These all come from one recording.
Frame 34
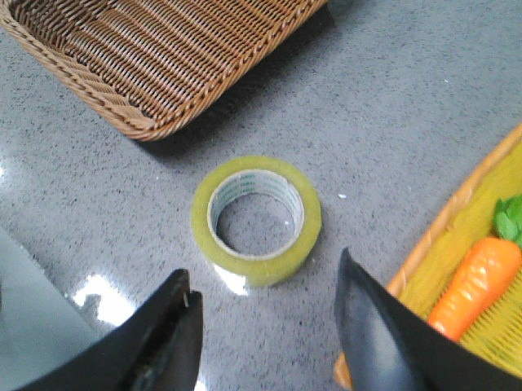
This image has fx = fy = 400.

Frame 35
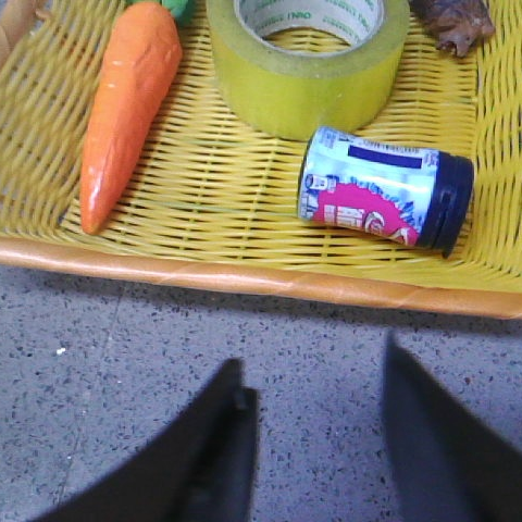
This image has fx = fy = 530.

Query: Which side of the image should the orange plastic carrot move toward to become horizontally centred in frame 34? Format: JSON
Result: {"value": "left"}
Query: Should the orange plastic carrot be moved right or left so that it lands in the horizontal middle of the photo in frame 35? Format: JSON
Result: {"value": "right"}
